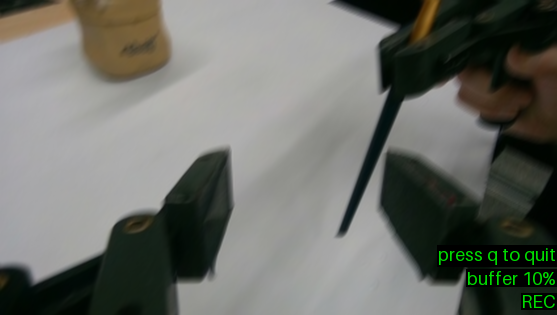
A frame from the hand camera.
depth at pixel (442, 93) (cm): 36.6
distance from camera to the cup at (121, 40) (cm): 26.7
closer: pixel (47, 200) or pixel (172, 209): pixel (172, 209)
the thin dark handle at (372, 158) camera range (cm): 15.9
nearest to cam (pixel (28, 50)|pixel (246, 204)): pixel (246, 204)
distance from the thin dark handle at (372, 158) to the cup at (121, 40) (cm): 25.4
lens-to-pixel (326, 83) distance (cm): 34.3
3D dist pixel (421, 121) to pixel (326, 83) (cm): 11.7
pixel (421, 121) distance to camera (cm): 32.5
